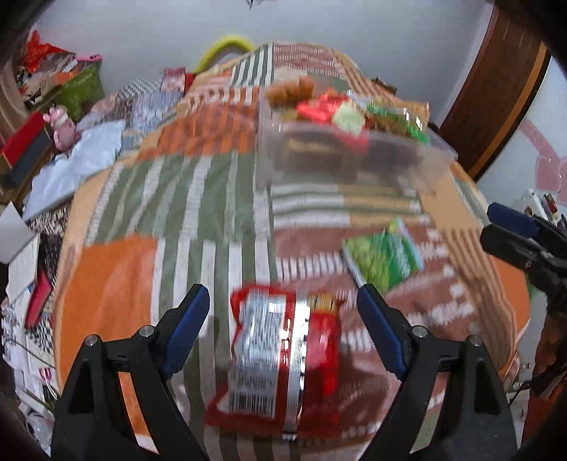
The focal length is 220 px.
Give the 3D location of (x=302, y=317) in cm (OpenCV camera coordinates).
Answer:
(1.2, 5.8, 13.5)

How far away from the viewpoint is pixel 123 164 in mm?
231

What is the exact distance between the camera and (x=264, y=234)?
19.8 cm

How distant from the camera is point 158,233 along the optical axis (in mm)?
180

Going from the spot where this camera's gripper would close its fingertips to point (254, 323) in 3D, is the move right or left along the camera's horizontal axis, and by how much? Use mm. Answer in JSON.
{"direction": "left", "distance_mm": 19}

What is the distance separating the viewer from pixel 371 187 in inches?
9.81

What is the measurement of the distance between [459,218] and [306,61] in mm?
528

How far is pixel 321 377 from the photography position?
0.118m

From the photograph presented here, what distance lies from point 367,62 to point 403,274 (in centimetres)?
180.7

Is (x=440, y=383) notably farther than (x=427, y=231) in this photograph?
No

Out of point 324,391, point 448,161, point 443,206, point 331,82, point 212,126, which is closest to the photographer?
point 324,391

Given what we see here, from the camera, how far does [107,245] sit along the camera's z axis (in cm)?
16.6

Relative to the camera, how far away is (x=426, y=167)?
0.227m

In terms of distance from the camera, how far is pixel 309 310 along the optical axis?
0.453 feet

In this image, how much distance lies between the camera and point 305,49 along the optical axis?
491 mm

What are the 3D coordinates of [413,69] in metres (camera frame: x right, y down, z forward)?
(1.123, -1.392, 1.260)

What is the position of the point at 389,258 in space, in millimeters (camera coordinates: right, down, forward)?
(91, 25, 172)

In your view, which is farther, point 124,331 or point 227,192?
point 227,192

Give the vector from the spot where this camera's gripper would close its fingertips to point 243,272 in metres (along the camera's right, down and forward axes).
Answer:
(-0.034, 0.002, 0.047)

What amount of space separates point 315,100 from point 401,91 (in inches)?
77.74

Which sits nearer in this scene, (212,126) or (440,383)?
(440,383)

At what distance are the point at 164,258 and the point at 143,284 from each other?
3.0 centimetres

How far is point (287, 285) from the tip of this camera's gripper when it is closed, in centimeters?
4.3

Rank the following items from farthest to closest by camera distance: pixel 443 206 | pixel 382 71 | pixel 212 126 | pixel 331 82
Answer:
pixel 382 71
pixel 331 82
pixel 212 126
pixel 443 206

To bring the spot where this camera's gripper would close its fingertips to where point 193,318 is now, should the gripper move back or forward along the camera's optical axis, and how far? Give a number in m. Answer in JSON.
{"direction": "back", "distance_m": 0.049}

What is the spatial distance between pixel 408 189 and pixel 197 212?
0.263 m

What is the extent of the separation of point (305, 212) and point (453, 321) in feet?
0.620
